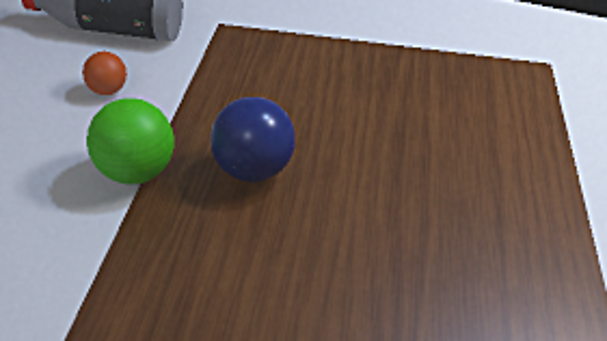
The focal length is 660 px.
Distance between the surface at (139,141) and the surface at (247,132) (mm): 79
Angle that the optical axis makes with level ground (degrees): 40
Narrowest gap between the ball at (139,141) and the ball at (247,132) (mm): 28
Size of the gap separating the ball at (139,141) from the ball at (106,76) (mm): 71
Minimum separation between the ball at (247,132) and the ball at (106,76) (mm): 123
